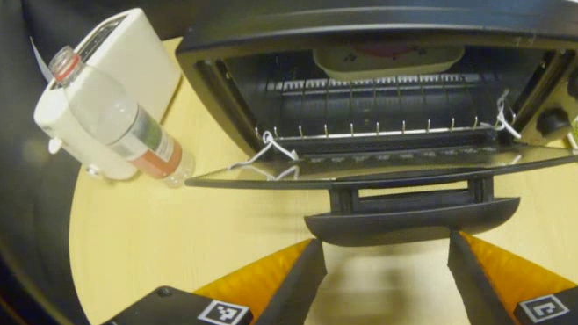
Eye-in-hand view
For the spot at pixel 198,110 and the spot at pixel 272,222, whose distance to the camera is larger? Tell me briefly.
The spot at pixel 198,110 is farther.

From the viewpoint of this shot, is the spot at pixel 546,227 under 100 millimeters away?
No

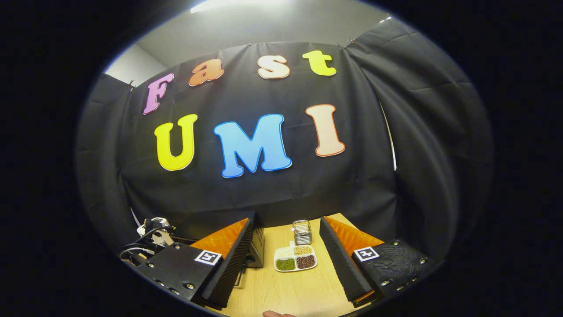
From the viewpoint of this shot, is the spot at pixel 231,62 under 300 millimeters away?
No

